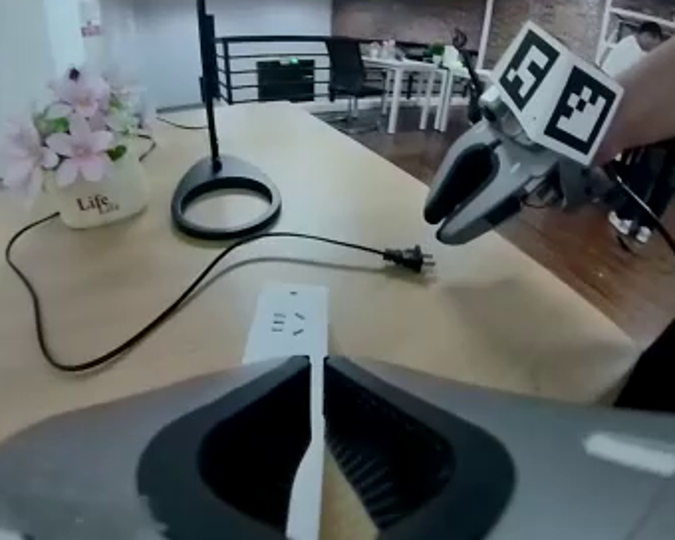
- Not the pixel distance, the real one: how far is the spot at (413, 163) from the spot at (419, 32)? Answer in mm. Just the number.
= 3046
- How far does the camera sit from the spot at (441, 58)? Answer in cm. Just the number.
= 264
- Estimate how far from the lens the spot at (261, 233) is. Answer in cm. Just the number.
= 34
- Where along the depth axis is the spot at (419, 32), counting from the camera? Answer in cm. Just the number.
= 364
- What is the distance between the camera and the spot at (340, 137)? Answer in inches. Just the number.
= 24
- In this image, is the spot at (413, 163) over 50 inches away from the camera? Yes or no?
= yes
